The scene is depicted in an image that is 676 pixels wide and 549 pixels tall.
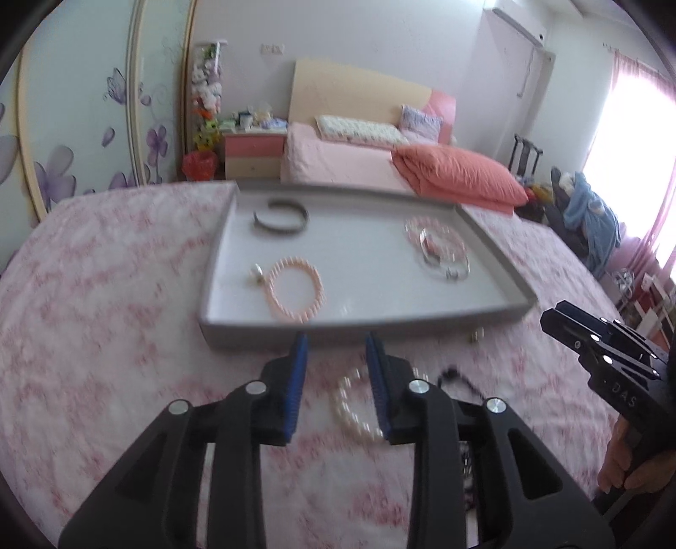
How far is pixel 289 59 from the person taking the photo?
4.826 ft

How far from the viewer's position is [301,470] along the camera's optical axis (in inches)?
4.78

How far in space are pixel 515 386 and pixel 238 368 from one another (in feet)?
0.782

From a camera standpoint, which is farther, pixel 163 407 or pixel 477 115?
pixel 477 115

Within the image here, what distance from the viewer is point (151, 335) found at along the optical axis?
161mm

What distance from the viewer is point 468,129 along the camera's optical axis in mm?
2147

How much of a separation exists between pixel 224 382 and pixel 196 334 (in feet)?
0.153

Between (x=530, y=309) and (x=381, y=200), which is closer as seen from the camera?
(x=530, y=309)

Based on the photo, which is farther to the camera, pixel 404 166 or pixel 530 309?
pixel 404 166

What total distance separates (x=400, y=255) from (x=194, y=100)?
201.1cm

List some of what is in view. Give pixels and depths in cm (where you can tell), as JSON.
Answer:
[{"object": "pearl bracelet", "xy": [350, 414]}, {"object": "grey tray", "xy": [351, 323], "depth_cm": 16.7}]

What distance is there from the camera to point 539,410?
0.164 metres

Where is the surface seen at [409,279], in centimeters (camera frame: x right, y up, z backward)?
(7.5, -0.4, -26.2)

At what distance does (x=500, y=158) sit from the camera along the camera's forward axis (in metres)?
2.437

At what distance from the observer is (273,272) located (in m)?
0.233

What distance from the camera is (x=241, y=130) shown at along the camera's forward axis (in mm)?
1553

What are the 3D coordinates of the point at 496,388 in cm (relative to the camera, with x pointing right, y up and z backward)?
(14.1, -9.9, -18.1)

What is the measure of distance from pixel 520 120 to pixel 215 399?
353.3 cm
